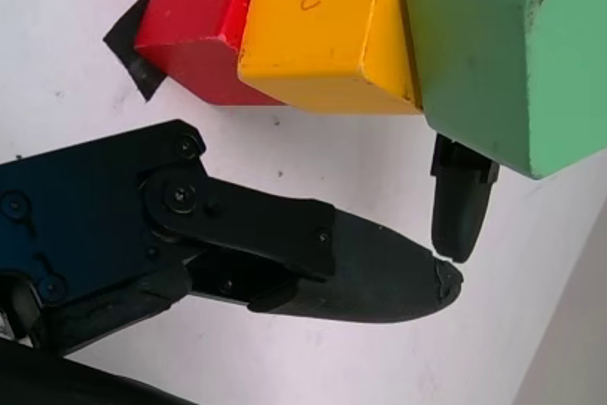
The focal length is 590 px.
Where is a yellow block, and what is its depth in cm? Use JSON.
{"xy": [325, 45], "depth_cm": 16.8}
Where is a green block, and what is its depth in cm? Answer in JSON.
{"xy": [546, 30], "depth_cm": 13.7}
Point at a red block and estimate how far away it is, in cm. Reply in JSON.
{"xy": [194, 23], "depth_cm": 19.5}
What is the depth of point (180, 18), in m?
0.201
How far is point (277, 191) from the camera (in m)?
0.296
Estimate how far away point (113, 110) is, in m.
0.219
